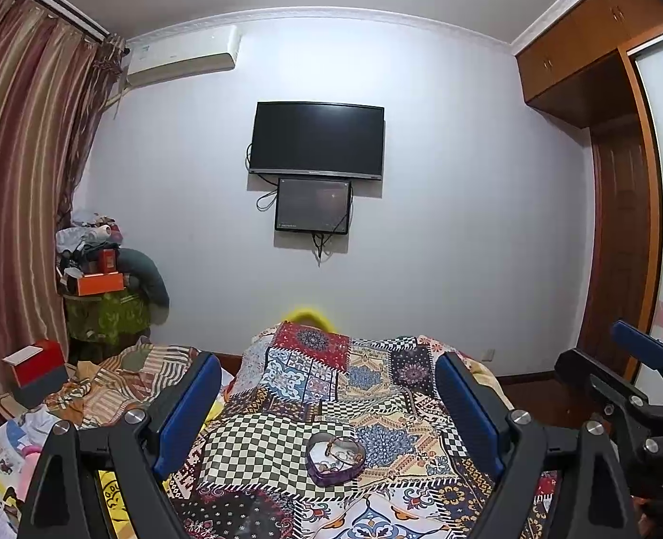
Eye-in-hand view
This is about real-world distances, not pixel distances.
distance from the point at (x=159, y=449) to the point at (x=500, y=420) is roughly 10 cm
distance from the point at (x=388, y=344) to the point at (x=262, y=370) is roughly 47 cm
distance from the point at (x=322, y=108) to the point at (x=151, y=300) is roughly 155 cm
